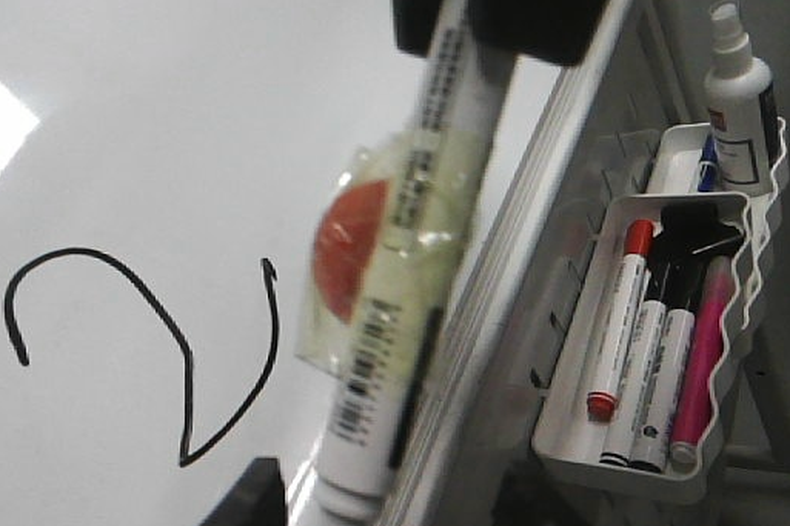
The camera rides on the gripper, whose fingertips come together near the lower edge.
The lateral shift required before the jaws line up with the red cap @ (641,231) is 6.5 in to the right.
Relative to the camera, the red cap @ (641,231) sits at a depth of 19.0 in.
